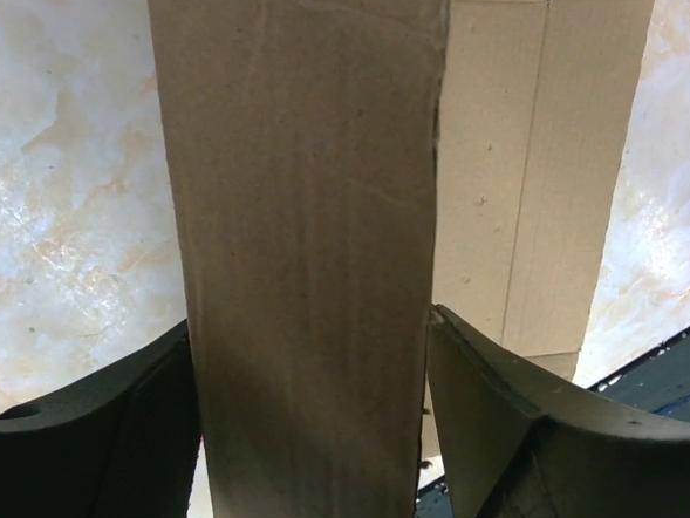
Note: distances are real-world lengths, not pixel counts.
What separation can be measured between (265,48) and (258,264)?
1.56 inches

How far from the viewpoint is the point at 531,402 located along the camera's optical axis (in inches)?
3.22

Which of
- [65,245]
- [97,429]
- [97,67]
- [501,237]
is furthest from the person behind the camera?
[501,237]

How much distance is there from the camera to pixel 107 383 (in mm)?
88

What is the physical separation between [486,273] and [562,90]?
0.297 ft

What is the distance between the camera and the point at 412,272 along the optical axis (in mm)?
94

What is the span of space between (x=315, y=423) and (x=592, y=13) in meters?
0.21

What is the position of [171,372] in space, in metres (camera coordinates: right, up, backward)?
(-0.036, -0.023, -0.103)

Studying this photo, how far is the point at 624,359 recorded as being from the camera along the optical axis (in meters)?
0.34

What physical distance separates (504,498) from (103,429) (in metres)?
0.07

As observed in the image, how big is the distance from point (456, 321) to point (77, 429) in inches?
3.49

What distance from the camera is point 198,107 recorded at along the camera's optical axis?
0.304 ft

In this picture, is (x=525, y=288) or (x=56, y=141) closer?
(x=56, y=141)

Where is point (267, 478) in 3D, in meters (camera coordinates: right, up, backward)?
(-0.018, -0.050, -0.115)

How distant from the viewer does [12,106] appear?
170 mm

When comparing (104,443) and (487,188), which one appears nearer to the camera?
(104,443)

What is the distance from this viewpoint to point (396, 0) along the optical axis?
8.2 cm

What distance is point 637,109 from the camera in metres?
0.25

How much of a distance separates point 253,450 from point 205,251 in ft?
0.15

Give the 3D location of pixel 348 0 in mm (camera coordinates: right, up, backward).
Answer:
(0, 43, -83)

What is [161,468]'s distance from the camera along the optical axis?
0.10m

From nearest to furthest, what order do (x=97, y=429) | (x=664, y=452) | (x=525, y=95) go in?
(x=664, y=452) → (x=97, y=429) → (x=525, y=95)

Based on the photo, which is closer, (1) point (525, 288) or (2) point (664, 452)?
(2) point (664, 452)
